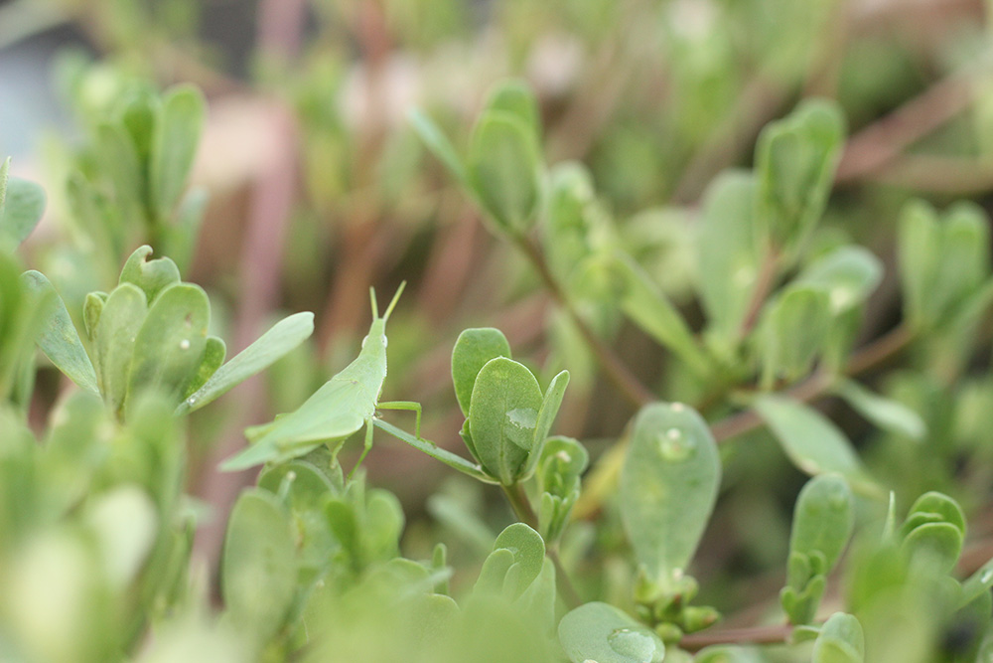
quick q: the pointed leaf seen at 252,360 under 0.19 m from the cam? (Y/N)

Y

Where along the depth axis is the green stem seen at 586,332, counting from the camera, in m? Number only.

0.188

